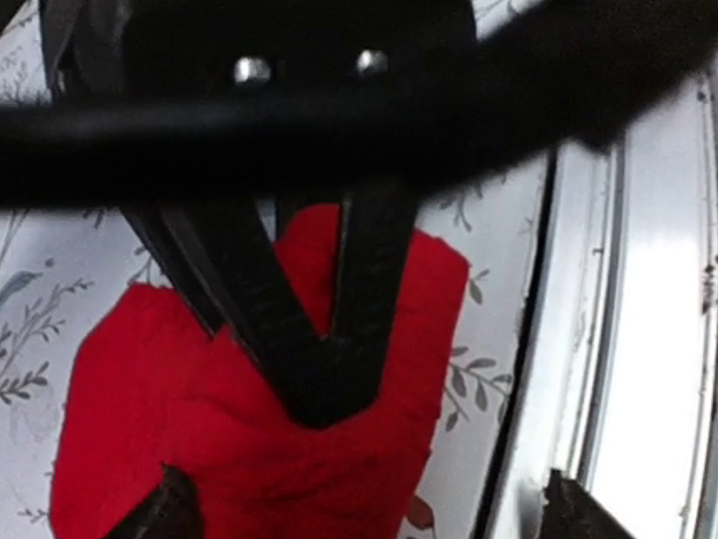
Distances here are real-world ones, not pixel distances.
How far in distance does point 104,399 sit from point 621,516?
0.128 metres

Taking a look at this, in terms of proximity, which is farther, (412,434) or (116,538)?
(412,434)

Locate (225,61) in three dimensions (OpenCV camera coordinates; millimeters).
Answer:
(-18, -27, 70)

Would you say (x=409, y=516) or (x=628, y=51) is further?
(x=409, y=516)

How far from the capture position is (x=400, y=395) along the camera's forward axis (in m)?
0.106

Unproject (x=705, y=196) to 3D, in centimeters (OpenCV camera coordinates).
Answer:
(8.9, -1.7, 12.8)

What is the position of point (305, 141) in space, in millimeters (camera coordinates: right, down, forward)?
(-3, -6, 26)

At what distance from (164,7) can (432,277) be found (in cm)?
7.3

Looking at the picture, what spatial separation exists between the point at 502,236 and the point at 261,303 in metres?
0.073

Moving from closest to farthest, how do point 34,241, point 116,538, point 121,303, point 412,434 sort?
point 116,538 < point 412,434 < point 121,303 < point 34,241

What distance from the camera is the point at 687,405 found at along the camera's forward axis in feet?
0.358

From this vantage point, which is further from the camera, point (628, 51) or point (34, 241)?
point (34, 241)

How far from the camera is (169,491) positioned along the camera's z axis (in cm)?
9.0

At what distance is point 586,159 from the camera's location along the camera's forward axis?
14.2 cm

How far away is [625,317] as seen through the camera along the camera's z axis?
0.122 meters

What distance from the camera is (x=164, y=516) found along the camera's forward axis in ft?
0.278

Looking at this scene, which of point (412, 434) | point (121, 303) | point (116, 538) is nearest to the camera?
point (116, 538)

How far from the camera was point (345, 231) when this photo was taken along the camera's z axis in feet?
0.325

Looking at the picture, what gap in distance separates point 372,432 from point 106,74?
0.073 meters

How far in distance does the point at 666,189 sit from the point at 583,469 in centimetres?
7.3

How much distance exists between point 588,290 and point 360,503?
0.240ft

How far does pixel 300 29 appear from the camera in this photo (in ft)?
0.247

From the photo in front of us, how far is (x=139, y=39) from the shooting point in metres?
0.063
